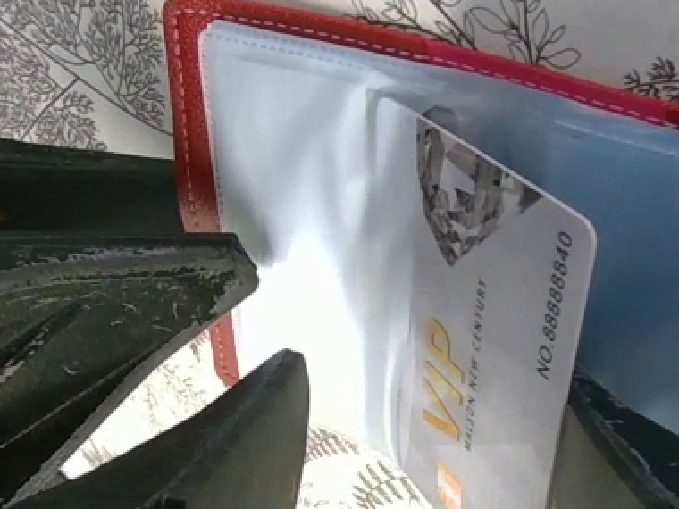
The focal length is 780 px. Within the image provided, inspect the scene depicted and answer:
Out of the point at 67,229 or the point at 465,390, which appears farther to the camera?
the point at 67,229

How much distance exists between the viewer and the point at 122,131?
204 millimetres

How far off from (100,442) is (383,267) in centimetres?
19.7

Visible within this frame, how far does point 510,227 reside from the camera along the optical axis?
112 millimetres

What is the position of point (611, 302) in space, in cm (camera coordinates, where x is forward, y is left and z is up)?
(12.4, -4.5, -0.8)

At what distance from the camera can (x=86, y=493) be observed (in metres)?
0.082

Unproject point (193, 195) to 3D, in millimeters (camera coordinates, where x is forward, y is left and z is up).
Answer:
(178, 32, 13)

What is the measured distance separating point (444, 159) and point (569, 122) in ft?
0.067

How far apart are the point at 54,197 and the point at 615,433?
12.7cm

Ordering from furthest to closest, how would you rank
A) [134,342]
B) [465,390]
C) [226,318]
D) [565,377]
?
[226,318] → [134,342] → [465,390] → [565,377]

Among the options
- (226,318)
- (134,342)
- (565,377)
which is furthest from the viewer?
(226,318)

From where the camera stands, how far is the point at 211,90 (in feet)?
0.520

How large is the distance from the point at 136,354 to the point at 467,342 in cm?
7.3

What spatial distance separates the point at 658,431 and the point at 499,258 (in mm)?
35

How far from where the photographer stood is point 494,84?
0.126m

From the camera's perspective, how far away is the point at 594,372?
131mm

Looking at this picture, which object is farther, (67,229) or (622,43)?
(67,229)

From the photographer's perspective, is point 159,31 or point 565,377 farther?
point 159,31

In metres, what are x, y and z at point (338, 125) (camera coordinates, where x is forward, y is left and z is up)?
(0.142, 0.000, 0.023)

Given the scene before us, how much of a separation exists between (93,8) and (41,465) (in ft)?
0.341

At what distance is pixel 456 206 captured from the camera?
124 millimetres

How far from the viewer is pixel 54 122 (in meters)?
0.221

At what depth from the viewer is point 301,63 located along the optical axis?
143mm
